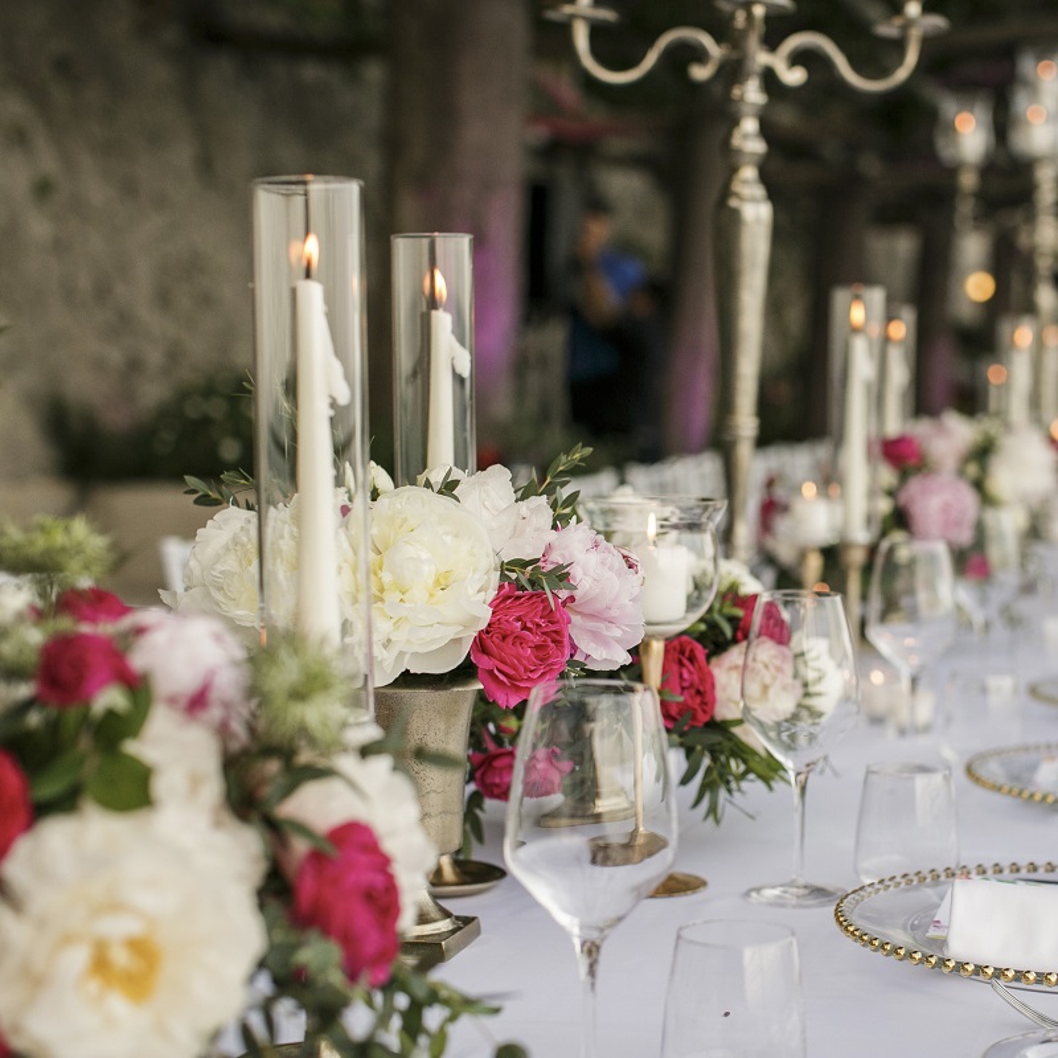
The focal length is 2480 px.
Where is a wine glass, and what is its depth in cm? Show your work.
Pixel: (800, 704)
Edges: (795, 905), (800, 593)
Size in pixels = √((800 - 795)² + (905 - 593)²) = 312 px
Real size ≈ 23.9 cm
Distance from the camera = focal length × real size / size in pixels = 2480 × 23.9 / 312 = 190.0 cm
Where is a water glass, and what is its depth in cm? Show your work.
Pixel: (905, 820)
Edges: (885, 877), (925, 763)
Size in pixels = √((925 - 885)² + (877 - 763)²) = 121 px
Real size ≈ 9.4 cm
Distance from the camera = focal length × real size / size in pixels = 2480 × 9.4 / 121 = 192.7 cm
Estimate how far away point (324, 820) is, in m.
1.342
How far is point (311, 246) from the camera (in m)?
1.523
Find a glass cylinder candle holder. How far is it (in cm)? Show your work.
Pixel: (312, 418)
Edges: (304, 176), (356, 708)
Size in pixels = √((356 - 304)² + (708 - 176)²) = 535 px
Real size ≈ 33.0 cm
Distance from the camera = focal length × real size / size in pixels = 2480 × 33.0 / 535 = 153.0 cm
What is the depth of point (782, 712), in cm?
189.1
